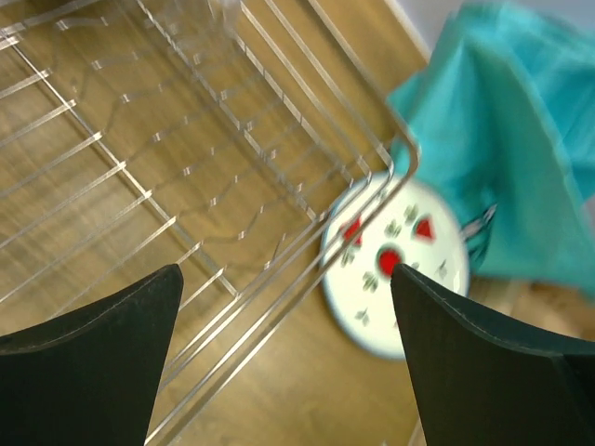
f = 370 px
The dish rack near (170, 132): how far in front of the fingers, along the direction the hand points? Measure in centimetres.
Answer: 21.0
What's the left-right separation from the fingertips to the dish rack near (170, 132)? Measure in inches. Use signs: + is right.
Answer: -4.5
